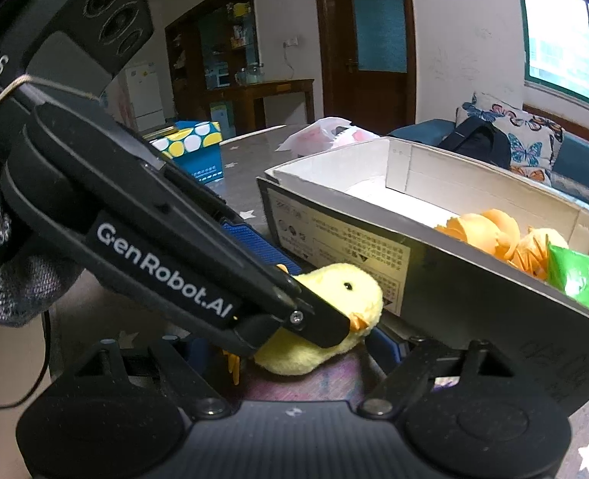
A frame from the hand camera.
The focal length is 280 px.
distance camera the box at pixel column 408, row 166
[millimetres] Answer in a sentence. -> Relative to the camera, the box at pixel column 408, row 166 sits at a depth of 316 mm.
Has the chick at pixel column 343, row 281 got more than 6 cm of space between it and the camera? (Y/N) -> Y
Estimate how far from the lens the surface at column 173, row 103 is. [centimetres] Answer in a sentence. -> Along the camera's viewing axis, the surface at column 173, row 103 is 385.2 cm out.
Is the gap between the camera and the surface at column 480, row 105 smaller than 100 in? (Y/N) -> Y
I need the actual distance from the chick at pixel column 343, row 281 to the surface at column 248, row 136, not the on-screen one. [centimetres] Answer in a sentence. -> The chick at pixel column 343, row 281 and the surface at column 248, row 136 are 61.6 cm apart.
